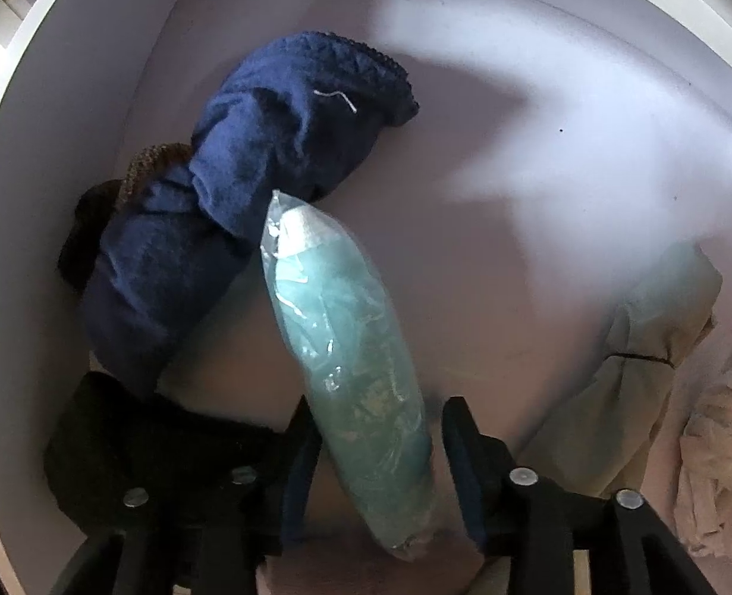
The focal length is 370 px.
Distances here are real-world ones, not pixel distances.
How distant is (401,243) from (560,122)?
4.16 inches

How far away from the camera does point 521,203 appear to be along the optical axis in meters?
0.15

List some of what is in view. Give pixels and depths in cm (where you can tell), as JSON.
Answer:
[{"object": "black cloth", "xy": [145, 453]}, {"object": "white shelf cubby", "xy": [532, 179], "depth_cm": 14.8}]

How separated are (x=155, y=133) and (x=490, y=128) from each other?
15.7cm

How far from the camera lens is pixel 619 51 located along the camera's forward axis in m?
0.15

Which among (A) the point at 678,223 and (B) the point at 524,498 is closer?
(B) the point at 524,498

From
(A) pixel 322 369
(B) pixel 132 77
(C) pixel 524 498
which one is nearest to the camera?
(C) pixel 524 498

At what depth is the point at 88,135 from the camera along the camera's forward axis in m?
0.12

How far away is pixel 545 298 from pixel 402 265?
6.6cm

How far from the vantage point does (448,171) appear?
0.15m

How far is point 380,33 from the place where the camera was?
14.5 centimetres

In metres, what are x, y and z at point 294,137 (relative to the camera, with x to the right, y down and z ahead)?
(-0.022, -0.048, 0.102)

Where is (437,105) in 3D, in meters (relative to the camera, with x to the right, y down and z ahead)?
(0.031, -0.086, 0.146)

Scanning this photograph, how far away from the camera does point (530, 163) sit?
0.485 ft

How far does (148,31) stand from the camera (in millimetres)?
133

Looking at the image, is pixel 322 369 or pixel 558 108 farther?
pixel 558 108

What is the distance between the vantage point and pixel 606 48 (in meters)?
0.15

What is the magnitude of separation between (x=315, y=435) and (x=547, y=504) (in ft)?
0.22
